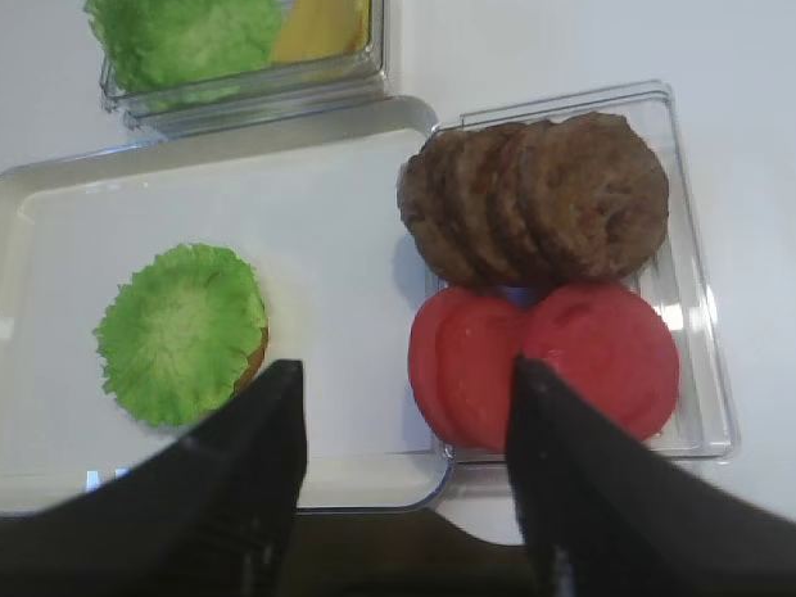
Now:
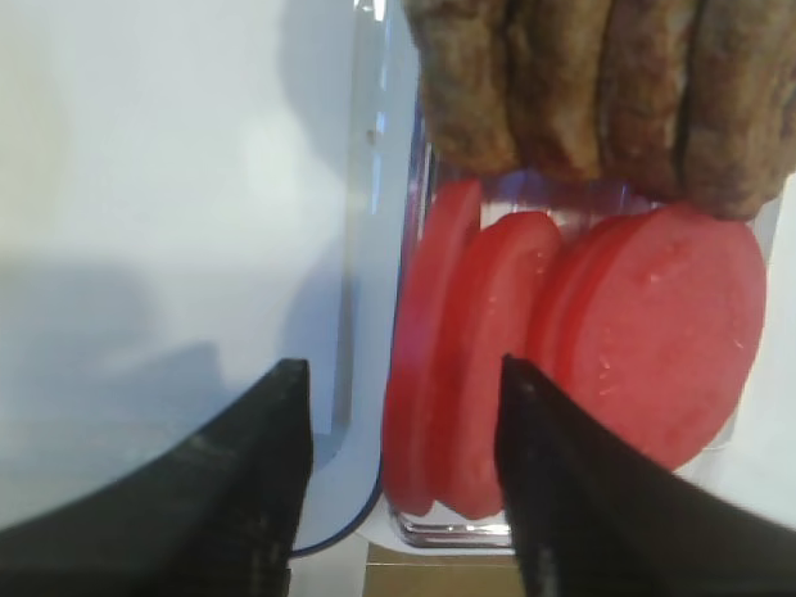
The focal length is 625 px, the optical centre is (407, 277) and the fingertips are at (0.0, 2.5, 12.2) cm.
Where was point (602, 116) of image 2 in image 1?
[500, 245]
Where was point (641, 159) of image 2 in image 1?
[525, 260]
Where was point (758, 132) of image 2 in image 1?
[569, 234]
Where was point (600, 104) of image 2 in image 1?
[496, 241]
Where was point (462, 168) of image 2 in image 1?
[448, 280]
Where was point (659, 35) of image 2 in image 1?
[502, 209]
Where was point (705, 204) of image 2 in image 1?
[572, 274]
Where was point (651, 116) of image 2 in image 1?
[513, 238]
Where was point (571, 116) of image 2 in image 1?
[485, 248]
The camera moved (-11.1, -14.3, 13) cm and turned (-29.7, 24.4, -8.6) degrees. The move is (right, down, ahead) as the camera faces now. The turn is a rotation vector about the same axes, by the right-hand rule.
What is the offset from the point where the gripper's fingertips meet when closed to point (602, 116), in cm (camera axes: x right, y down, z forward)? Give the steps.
Match in image 1: (500, 245)
Lens distortion: small
Without the rotation = (500, 245) rotated by (29.7, -24.4, 8.6) degrees = (249, -139)
Parallax in x = 249 - 602 = -353 px
Pixels from centre = 249 - 407 = -158 px
Depth = (focal length × move right - pixels from centre × move ahead) / parallax = (625 × (-11.1) - (-158) × 13) / (-353) = (-6937.5 - (-2054)) / (-353) = -4883.5 / (-353) = 13.8 cm
Right of the camera = (x - centre x) × depth / focal length = (602 - 407) × 13.8 / 625 = 4.3 cm
Down from the camera = (y - centre y) × depth / focal length = (116 - 277) × 13.8 / 625 = -3.6 cm
From the fingertips = (right, down, depth) - fingertips = (4.3, -3.6, 13.8) - (0.0, 2.5, 12.2) = (4.3, -6.1, 1.6) cm
If I closed now, would that point be between the fingertips? no
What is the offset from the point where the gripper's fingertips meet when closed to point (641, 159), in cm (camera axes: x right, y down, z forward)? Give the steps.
Match in image 1: (525, 260)
Lens distortion: small
Without the rotation = (525, 260) rotated by (29.7, -24.4, 8.6) degrees = (276, -109)
Parallax in x = 276 - 641 = -365 px
Pixels from centre = 276 - 407 = -131 px
Depth = (focal length × move right - pixels from centre × move ahead) / parallax = (625 × (-11.1) - (-131) × 13) / (-365) = (-6937.5 - (-1703)) / (-365) = -5234.5 / (-365) = 14.3 cm
Right of the camera = (x - centre x) × depth / focal length = (641 - 407) × 14.3 / 625 = 5.4 cm
Down from the camera = (y - centre y) × depth / focal length = (159 - 277) × 14.3 / 625 = -2.7 cm
From the fingertips = (right, down, depth) - fingertips = (5.4, -2.7, 14.3) - (0.0, 2.5, 12.2) = (5.4, -5.2, 2.1) cm
If I closed now, would that point be between the fingertips? no
